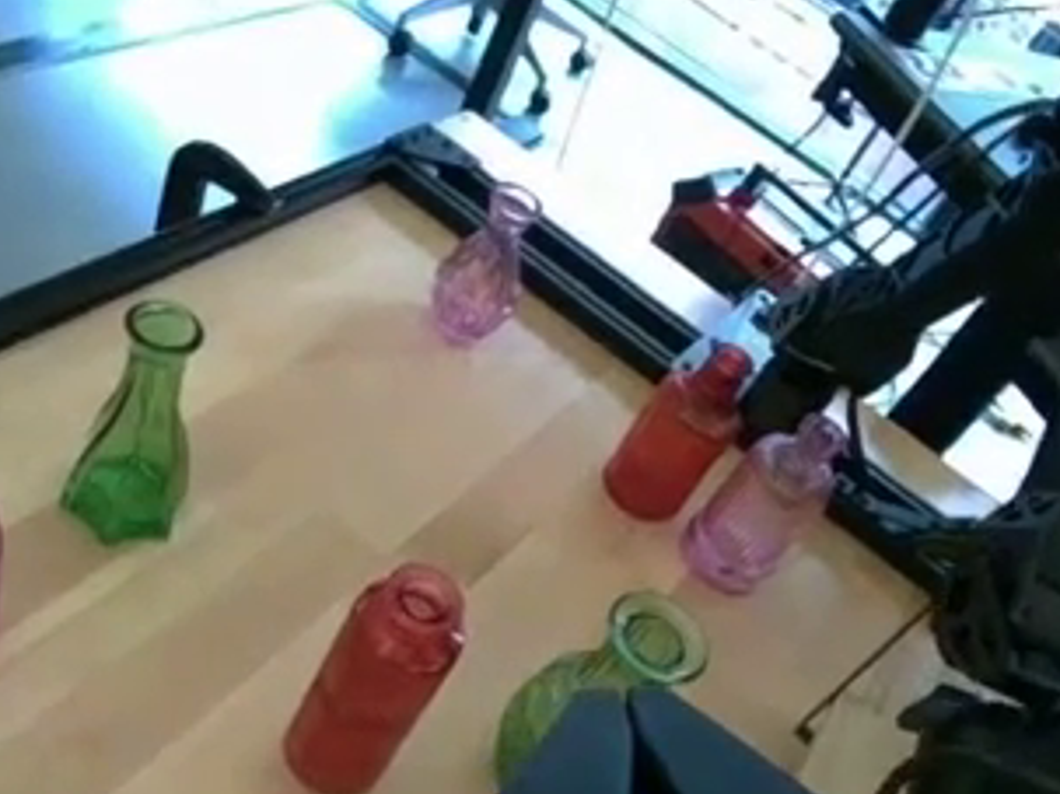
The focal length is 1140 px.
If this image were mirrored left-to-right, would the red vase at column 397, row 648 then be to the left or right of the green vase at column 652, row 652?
right
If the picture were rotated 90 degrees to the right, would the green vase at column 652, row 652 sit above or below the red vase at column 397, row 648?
below
